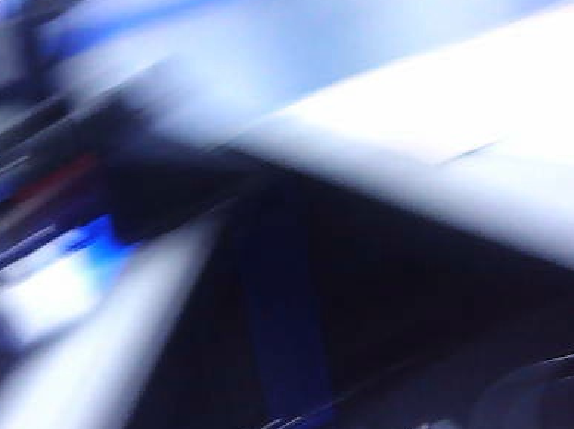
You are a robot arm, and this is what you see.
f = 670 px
What's the range from the camera to point x=382, y=207? Answer in cm.
Answer:
28.2 cm
Work out how far point x=341, y=30 is from the camera's viewpoint. Answer in cm.
Answer:
65.9 cm
How far is point x=390, y=128 located from point x=382, y=207? Answer in cm.
Answer:
7.1 cm
Depth reading at point x=390, y=128? Answer in cm.
Answer:
33.9 cm
